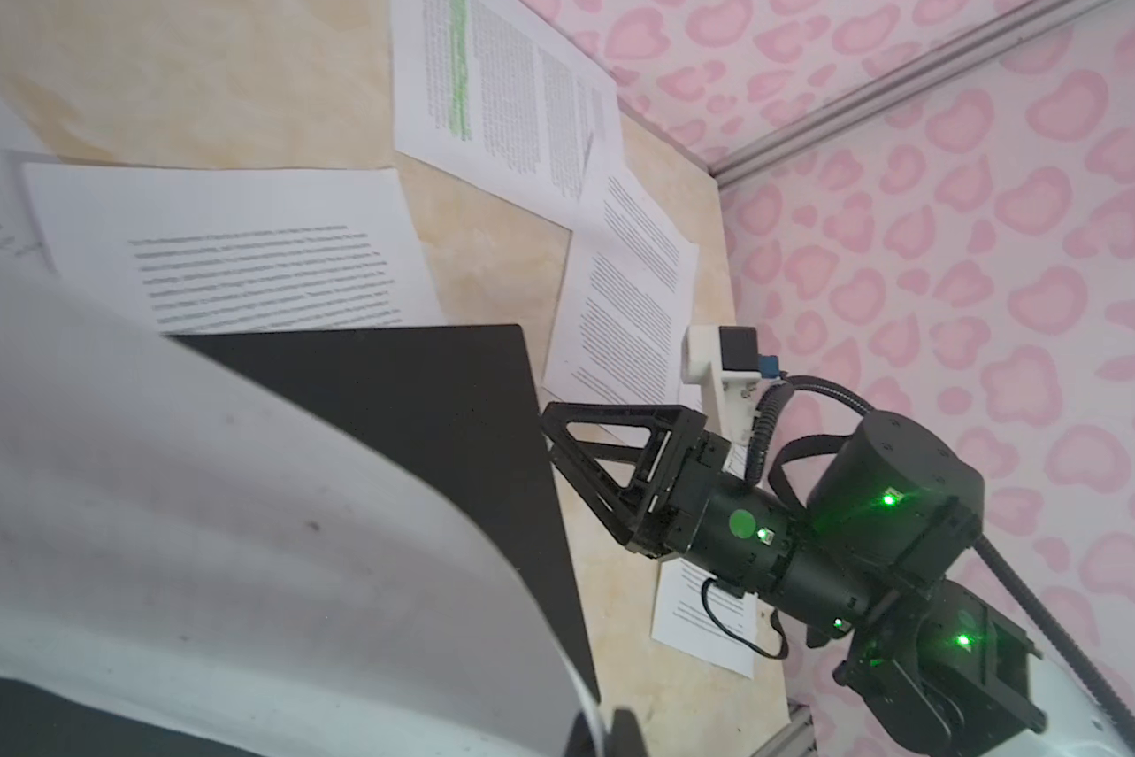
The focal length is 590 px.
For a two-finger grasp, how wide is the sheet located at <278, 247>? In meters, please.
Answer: The breadth of the sheet located at <278, 247> is about 0.091 m.
